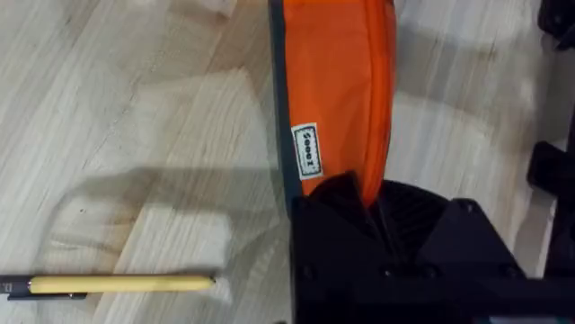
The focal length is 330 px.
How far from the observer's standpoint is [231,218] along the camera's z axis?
9.88 inches

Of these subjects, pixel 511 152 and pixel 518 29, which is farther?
pixel 518 29

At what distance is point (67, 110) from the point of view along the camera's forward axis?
234 mm

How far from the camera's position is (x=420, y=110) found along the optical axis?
305mm

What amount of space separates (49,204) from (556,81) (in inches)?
19.05

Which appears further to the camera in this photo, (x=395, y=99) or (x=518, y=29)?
(x=518, y=29)

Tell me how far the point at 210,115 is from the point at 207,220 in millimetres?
82

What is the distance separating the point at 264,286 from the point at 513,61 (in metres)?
0.335

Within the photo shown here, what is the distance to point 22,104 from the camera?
228 millimetres

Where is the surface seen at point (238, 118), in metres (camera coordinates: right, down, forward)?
(-0.037, -0.038, 0.263)

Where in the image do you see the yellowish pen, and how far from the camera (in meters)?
(121, 283), 0.220 meters

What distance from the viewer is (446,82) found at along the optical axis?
316 millimetres

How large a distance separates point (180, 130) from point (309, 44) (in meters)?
0.115

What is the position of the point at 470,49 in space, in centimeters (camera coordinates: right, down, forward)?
(18.6, -11.7, 32.8)

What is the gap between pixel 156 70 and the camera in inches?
9.94

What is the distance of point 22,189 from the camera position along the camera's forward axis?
8.70 inches

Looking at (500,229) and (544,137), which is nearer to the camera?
(500,229)

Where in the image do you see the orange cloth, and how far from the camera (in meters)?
(337, 99), 0.203 meters

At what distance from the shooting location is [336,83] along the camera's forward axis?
20.4 centimetres
